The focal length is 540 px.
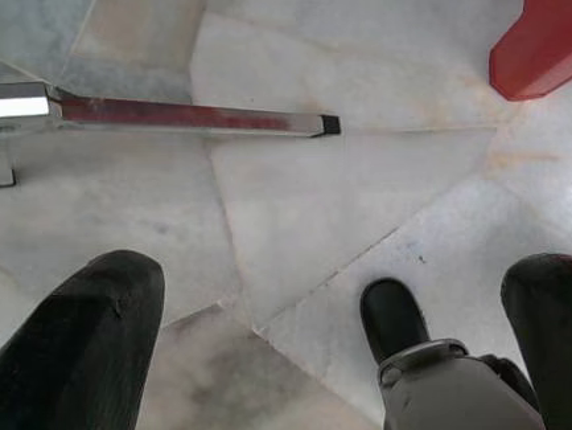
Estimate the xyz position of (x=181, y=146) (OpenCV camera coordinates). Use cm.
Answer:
(-12.6, -8.2, 66.0)

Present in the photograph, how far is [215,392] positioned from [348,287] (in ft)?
0.692

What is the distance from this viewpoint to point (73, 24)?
666 millimetres

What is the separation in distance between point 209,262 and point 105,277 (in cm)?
58.6

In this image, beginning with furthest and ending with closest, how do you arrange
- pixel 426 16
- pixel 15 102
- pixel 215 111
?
pixel 426 16 → pixel 215 111 → pixel 15 102

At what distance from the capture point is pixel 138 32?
660 mm

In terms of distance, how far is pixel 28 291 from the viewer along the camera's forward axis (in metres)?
0.687

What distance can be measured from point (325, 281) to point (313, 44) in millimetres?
280

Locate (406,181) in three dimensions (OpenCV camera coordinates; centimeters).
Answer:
(14.2, -3.8, 63.2)

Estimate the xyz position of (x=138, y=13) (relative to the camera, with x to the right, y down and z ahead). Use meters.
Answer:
(-0.176, -0.239, 0.659)

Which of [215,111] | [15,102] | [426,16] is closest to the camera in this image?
[15,102]

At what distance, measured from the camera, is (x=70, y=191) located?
0.675 m

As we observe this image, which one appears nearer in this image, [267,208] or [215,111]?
[215,111]

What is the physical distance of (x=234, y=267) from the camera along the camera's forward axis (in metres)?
0.657

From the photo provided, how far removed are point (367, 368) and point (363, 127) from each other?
0.288 m

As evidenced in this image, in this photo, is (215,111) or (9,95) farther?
(215,111)

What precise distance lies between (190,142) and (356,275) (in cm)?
25.6

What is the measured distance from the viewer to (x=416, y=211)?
0.631 metres

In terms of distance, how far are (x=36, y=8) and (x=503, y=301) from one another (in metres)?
0.713

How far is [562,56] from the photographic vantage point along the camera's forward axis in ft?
1.593

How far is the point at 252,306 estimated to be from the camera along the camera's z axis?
656mm

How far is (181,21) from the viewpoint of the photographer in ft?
2.148
